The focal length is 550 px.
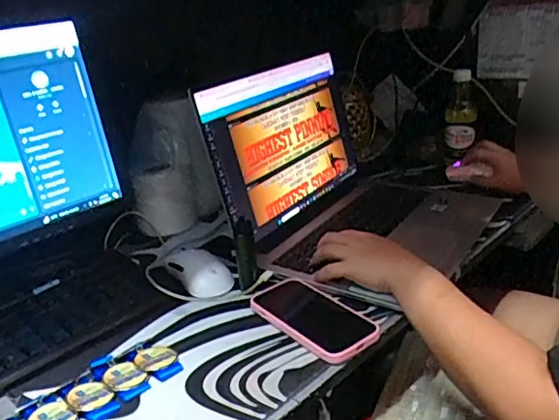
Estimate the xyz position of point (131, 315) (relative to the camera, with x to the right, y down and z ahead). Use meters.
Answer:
(-0.174, 0.123, 0.642)

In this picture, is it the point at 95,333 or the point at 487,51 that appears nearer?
the point at 95,333

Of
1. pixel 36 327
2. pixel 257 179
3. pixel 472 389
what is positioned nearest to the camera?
pixel 472 389

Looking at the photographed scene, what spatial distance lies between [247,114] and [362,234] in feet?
0.79

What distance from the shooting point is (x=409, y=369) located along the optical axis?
747 millimetres

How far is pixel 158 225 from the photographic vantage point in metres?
0.86

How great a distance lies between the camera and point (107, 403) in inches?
20.46

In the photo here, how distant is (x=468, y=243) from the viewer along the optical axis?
79.7 cm

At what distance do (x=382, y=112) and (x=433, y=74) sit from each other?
154 mm

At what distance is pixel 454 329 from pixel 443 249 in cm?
28.7

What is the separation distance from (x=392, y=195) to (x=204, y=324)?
1.433 feet

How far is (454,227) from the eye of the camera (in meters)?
0.81

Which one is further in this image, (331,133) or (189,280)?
(331,133)

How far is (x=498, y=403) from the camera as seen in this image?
0.49 metres

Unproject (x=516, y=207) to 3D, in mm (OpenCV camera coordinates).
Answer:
(367, -4, 847)

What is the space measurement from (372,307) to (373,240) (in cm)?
8.3

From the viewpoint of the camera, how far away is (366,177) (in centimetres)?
102.7

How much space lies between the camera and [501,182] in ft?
3.03

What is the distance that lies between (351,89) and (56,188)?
694mm

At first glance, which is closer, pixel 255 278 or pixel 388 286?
pixel 388 286

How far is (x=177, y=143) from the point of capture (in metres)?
0.83

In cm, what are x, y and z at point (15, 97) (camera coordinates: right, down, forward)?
(-32.3, -13.8, 67.1)

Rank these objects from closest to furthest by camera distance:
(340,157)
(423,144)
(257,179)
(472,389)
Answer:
(472,389), (257,179), (340,157), (423,144)
